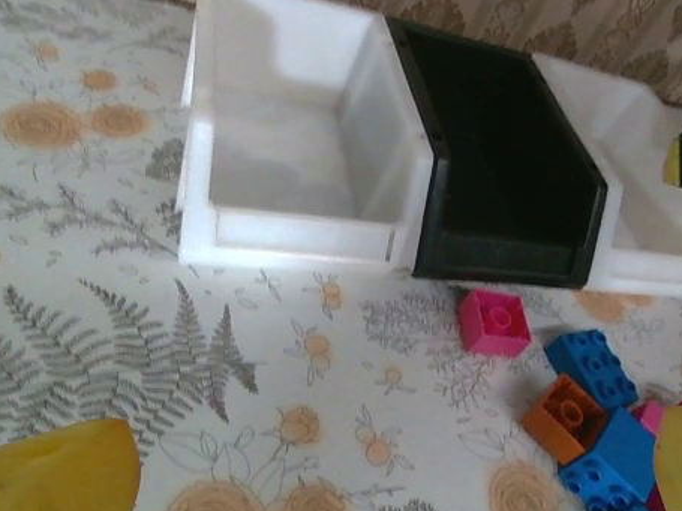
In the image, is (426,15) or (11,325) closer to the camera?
(11,325)

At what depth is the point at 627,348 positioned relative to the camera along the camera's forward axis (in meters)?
0.375

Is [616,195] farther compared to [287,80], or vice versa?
[287,80]

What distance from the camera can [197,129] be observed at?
26.1cm

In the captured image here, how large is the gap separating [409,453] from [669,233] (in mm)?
267

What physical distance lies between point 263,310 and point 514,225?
187 mm

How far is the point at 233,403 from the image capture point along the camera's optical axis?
0.887ft

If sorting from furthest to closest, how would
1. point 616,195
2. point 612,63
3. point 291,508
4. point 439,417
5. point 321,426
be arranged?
point 612,63 > point 616,195 > point 439,417 > point 321,426 > point 291,508

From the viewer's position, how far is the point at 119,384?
0.260 meters

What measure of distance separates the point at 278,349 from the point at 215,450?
0.058 meters

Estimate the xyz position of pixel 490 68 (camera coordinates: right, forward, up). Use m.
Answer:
(0.111, 0.418, 0.138)

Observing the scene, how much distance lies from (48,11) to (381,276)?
289 mm

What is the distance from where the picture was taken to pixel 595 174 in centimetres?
33.1

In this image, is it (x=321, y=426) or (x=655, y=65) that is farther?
(x=655, y=65)

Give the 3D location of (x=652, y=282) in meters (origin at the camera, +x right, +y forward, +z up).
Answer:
(0.208, 0.375, -0.018)

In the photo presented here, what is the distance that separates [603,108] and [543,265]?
8.00 inches

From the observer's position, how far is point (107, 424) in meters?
0.091

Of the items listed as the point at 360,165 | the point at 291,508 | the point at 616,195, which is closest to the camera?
the point at 291,508

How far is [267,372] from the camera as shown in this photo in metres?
0.285

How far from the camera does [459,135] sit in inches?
17.09

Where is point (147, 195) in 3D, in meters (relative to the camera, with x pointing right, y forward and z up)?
(-0.106, 0.329, 0.033)

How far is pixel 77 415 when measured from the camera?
0.247 meters

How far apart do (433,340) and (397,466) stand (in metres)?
0.077
